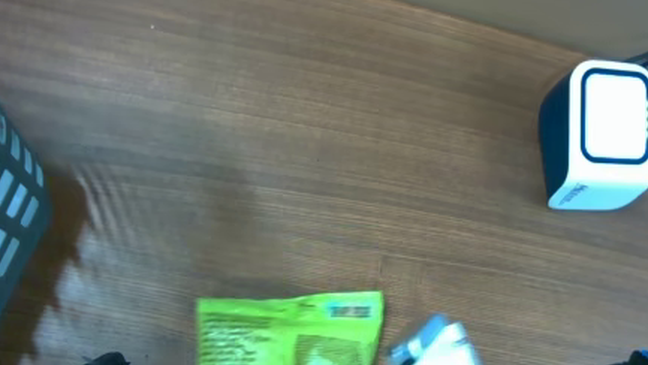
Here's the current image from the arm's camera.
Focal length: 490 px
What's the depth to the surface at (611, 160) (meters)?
0.404 meters
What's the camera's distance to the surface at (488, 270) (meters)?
0.424 meters
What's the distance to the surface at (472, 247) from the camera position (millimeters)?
431 millimeters
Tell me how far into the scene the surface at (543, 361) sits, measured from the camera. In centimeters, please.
39.6 centimeters
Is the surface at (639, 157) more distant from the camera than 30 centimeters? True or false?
true
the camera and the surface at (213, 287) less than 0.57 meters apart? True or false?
true
